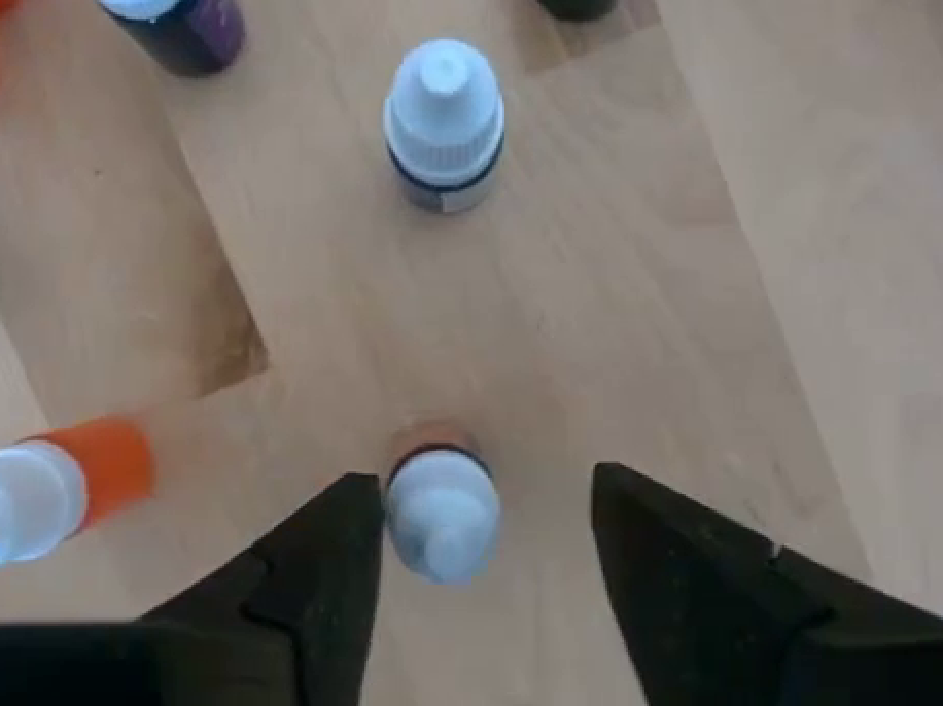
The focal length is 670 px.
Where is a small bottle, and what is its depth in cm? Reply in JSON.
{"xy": [443, 120], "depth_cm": 8.8}
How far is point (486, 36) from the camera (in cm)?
12.6
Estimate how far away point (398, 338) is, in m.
0.132
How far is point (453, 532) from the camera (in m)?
0.091
